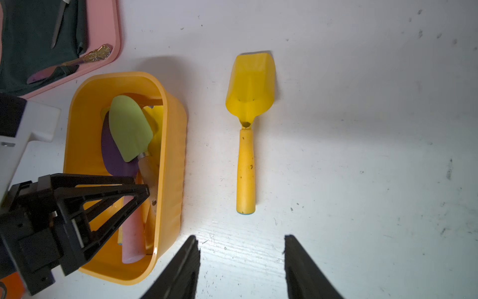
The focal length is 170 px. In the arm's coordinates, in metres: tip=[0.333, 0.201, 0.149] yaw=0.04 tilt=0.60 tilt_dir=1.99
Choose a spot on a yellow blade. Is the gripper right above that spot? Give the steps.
Yellow blade: pixel (249, 100)
Where the gripper would land: (264, 197)
Error right in the image ≈ -0.014 m
Error up in the image ≈ 0.116 m
Image right, in the arm's axes = (cos(yaw), sin(yaw)) = (cos(0.04), sin(0.04)) = (0.999, 0.040)
Image up, in the arm's axes = (-sin(yaw), cos(yaw)) = (-0.040, 0.999)
Move = error right · image right + error up · image up = -0.014 · (0.999, 0.040) + 0.116 · (-0.040, 0.999) = (-0.019, 0.115) m
New position = tip + move = (0.333, 0.201) + (-0.019, 0.115) = (0.314, 0.316) m
Length of the move = √((-0.019)² + 0.115²) = 0.117 m
Lined up (within 0.02 m)? 0.117 ≥ 0.02, so no
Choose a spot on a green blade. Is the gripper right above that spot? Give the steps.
Green blade: pixel (132, 132)
Where the gripper would land: (264, 197)
Error right in the image ≈ -0.191 m
Error up in the image ≈ 0.085 m
Image right, in the arm's axes = (cos(yaw), sin(yaw)) = (cos(0.04), sin(0.04)) = (0.999, 0.040)
Image up, in the arm's axes = (-sin(yaw), cos(yaw)) = (-0.040, 0.999)
Move = error right · image right + error up · image up = -0.191 · (0.999, 0.040) + 0.085 · (-0.040, 0.999) = (-0.194, 0.077) m
New position = tip + move = (0.333, 0.201) + (-0.194, 0.077) = (0.139, 0.278) m
Length of the move = √((-0.194)² + 0.077²) = 0.209 m
Lined up (within 0.02 m)? 0.209 ≥ 0.02, so no
